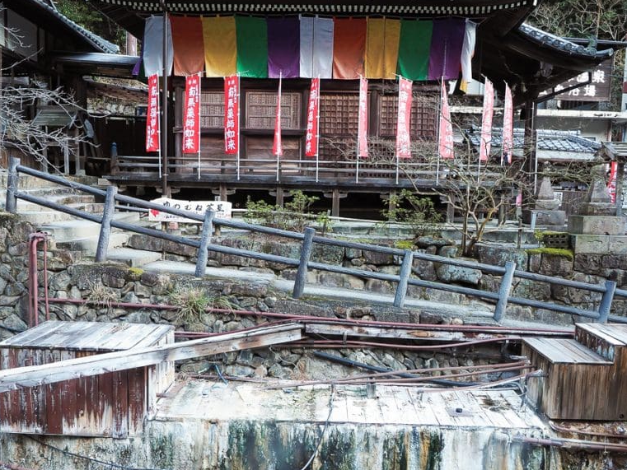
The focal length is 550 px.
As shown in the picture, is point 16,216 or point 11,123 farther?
point 11,123

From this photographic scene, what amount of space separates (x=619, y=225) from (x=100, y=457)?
965cm

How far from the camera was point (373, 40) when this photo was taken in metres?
13.4

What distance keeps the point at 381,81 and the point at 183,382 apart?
960 centimetres

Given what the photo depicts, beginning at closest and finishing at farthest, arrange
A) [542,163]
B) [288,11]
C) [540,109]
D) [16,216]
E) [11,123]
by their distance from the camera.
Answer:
[16,216]
[11,123]
[288,11]
[542,163]
[540,109]

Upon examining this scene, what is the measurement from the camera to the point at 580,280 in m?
10.2

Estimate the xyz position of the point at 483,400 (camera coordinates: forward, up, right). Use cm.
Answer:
(633, -193, 198)

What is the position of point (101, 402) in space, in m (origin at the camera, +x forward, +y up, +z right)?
(5.67, -1.75, -2.21)

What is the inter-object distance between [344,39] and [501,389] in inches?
375

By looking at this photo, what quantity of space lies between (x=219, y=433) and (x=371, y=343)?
270 cm

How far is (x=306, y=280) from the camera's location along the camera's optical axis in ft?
32.0

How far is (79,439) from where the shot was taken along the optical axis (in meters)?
5.74

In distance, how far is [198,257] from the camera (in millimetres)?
8190

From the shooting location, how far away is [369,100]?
1407cm

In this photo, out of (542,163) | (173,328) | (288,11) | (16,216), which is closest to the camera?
(173,328)

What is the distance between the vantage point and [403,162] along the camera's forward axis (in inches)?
511

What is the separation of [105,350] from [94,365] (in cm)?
50

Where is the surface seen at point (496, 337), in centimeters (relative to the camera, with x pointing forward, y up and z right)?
(742, -139, 248)

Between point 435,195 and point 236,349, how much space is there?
8571 millimetres

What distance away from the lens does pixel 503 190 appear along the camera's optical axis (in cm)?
1328

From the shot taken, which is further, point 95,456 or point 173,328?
point 173,328

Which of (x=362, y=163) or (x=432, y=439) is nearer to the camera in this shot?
(x=432, y=439)

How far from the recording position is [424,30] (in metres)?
13.3
